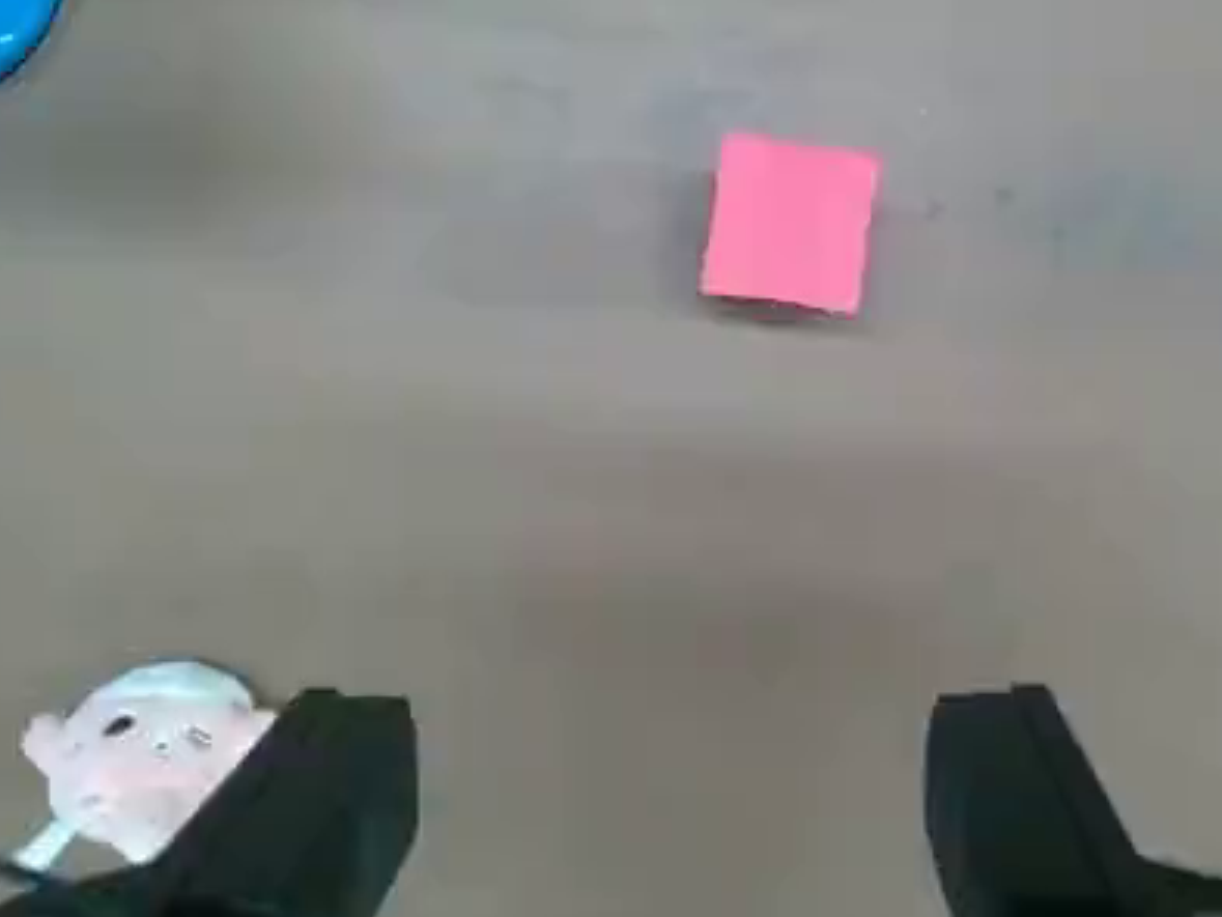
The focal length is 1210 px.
**How much distance separates the camera from the block (cm)? Reply in plain English.**
The block sits 45.4 cm from the camera.

**Set the gripper width for the block: how wide is it (cm)? Reply in plain English.**
The block is approximately 6.1 cm in width.

